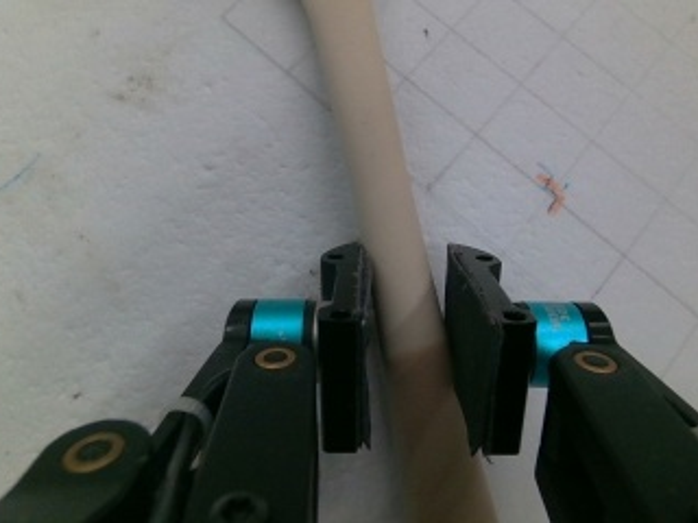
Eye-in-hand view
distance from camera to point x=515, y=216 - 117 millimetres
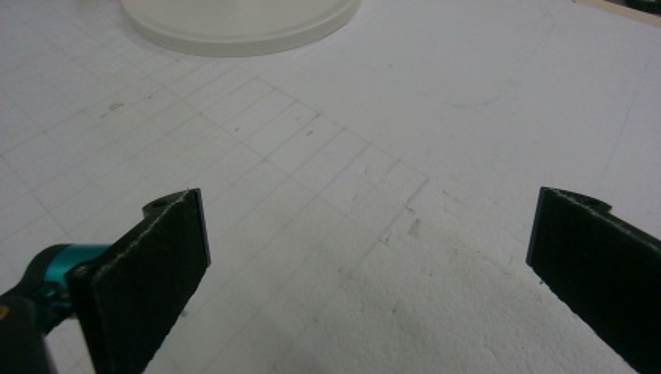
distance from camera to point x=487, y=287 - 150 millimetres
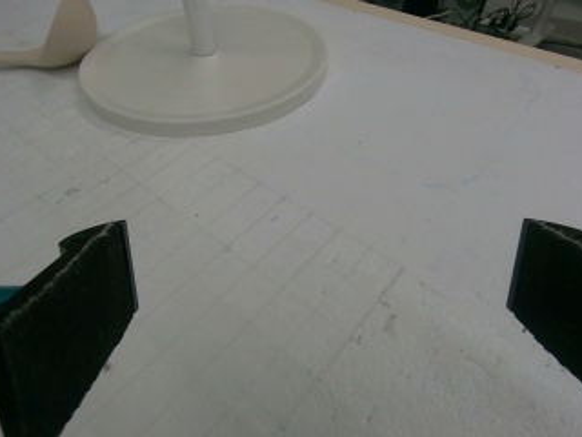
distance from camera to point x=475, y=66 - 336 millimetres
